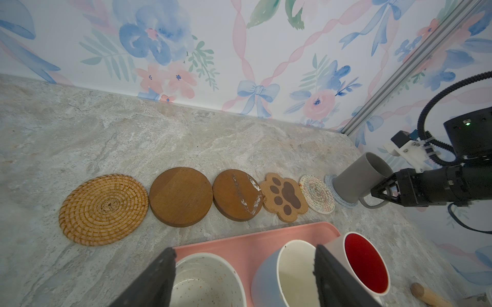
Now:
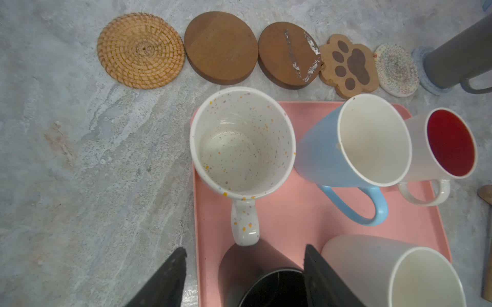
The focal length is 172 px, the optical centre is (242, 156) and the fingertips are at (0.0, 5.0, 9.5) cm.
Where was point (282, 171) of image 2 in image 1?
out of view
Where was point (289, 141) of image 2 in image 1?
[241, 297]
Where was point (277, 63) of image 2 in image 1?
[229, 202]
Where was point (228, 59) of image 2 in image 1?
[187, 204]
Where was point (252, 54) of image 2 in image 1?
[208, 197]
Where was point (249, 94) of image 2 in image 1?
[204, 257]
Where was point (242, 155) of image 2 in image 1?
[200, 304]
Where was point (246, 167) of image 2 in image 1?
out of view
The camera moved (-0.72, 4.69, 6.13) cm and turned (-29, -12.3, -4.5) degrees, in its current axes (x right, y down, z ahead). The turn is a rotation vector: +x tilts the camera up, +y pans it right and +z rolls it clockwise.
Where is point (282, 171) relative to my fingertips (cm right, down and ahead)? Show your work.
Match in image 1: out of view, so can't triangulate
Depth by eye ≈ 14.8 cm
Right of the camera = (x − centre x) × depth ÷ focal length = (282 − 242) × 14.8 ÷ 172 = 3.4 cm
Down from the camera = (y − centre y) × depth ÷ focal length = (171 − 156) × 14.8 ÷ 172 = 1.3 cm
Offset = (right, down, depth) − fingertips = (3.4, 1.3, 14.8) − (0.0, 5.0, 9.5) = (3.4, -3.7, 5.3) cm
Between the fingers? no
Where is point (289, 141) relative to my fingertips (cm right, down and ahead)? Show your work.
Match in image 1: (241, 297)
Lens distortion: small, but non-square pixels can throw off triangulation
Depth by eye ≈ 14.9 cm
Right of the camera = (x − centre x) × depth ÷ focal length = (289 − 242) × 14.9 ÷ 172 = 4.1 cm
Down from the camera = (y − centre y) × depth ÷ focal length = (141 − 156) × 14.9 ÷ 172 = -1.3 cm
Offset = (right, down, depth) − fingertips = (4.1, -1.3, 14.9) − (0.0, 5.0, 9.5) = (4.1, -6.3, 5.4) cm
Between the fingers? no
